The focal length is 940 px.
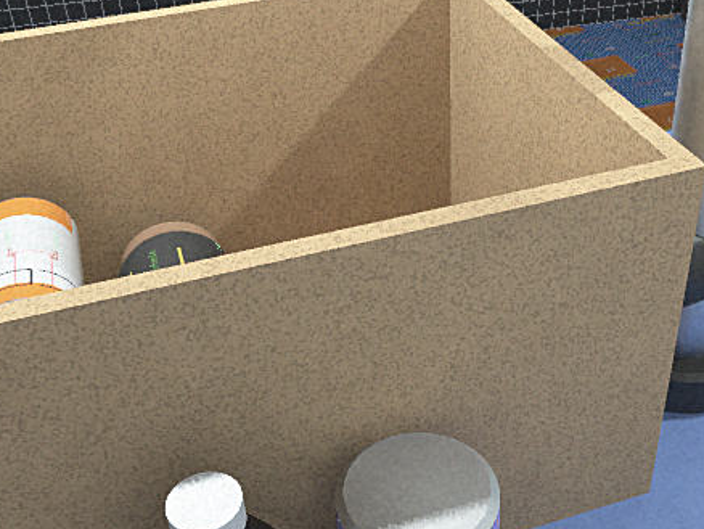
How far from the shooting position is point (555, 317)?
0.442 metres

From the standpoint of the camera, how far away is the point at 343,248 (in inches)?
15.12

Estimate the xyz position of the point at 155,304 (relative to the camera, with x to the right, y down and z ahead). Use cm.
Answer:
(-7.7, 1.6, 37.4)

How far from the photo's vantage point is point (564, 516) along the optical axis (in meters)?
0.534

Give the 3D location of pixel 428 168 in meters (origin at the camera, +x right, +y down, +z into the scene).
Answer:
(0.059, -0.075, 0.725)

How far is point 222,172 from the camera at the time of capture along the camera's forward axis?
0.678 m

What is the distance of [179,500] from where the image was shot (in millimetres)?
375

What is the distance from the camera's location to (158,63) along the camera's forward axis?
61.9 cm

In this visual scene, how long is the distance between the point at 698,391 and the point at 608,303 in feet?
0.553

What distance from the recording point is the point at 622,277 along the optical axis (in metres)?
0.440

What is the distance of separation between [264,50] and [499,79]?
159mm

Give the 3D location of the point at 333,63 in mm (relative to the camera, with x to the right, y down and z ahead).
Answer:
(-13, -140, 654)

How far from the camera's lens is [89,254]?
685 millimetres

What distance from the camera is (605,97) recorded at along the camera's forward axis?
475mm
